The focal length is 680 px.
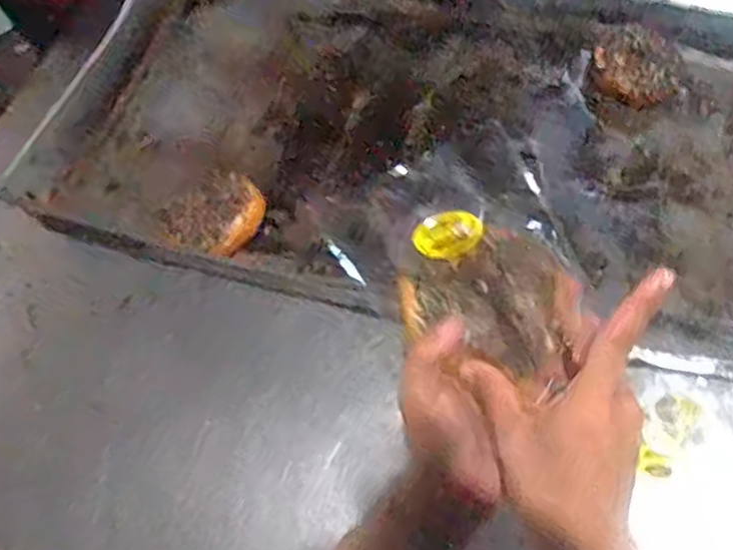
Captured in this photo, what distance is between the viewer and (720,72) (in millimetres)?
654

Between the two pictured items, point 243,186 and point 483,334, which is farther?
point 243,186

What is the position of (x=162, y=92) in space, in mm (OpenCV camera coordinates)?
(-207, -196, 787)

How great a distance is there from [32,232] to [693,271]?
63.6 centimetres

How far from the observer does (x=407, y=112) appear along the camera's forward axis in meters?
0.724

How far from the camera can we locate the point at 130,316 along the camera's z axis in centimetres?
70.0

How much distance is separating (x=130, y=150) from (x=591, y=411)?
0.625m

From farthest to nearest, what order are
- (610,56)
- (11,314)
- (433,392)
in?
(11,314)
(610,56)
(433,392)

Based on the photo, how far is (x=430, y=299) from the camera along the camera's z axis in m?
0.363

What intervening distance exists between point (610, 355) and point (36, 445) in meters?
0.561

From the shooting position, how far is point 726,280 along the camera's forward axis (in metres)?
0.577

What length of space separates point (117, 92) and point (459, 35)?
36.3 centimetres

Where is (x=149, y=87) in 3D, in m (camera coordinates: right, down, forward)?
(-0.219, -0.200, 0.786)

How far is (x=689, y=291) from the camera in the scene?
1.894ft

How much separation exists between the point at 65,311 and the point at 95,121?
0.198 m

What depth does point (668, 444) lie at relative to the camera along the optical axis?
1.753ft

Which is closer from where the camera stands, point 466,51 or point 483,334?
point 483,334

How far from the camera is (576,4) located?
69.6cm

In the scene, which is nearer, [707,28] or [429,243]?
[429,243]

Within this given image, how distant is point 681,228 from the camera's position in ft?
1.985

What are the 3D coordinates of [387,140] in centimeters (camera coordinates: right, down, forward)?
(2.6, -14.2, 72.4)

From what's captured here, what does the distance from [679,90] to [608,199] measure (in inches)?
6.00

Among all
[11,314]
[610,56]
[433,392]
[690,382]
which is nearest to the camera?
[433,392]
